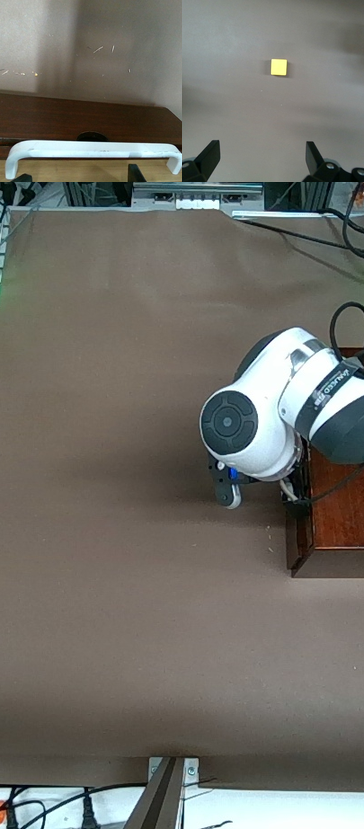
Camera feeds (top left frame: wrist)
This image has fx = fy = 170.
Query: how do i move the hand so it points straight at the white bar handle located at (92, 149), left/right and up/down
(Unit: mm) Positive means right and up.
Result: 13, 27
